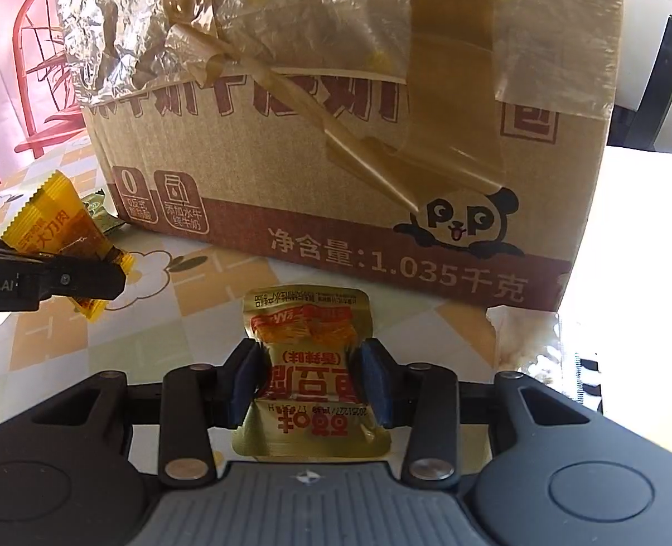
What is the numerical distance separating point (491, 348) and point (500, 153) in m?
0.082

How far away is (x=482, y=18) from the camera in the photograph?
0.108 metres

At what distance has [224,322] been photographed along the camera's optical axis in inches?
7.73

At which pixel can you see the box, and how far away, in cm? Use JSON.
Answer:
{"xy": [367, 159], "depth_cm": 16.0}

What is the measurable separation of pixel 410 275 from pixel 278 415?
0.328ft

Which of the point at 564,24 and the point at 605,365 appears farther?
the point at 605,365

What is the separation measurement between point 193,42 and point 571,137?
15.6 cm

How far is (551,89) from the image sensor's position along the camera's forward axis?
11.4 cm

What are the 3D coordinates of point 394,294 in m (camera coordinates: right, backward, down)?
(0.028, -0.200, 0.011)

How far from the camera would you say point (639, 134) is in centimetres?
67.3

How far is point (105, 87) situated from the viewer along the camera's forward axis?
19.1 cm

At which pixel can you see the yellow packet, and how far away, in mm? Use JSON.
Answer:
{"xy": [61, 226], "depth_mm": 151}

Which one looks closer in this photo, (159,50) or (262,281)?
(159,50)

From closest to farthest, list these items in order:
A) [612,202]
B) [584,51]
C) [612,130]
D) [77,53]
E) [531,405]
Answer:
1. [531,405]
2. [584,51]
3. [77,53]
4. [612,202]
5. [612,130]

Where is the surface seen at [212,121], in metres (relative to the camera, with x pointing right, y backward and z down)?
(-0.058, -0.179, -0.070)

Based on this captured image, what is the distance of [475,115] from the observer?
0.428ft

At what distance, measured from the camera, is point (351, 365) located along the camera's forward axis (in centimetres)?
12.0

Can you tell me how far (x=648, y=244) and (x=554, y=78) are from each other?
0.170 m

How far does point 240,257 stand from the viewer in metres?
0.234
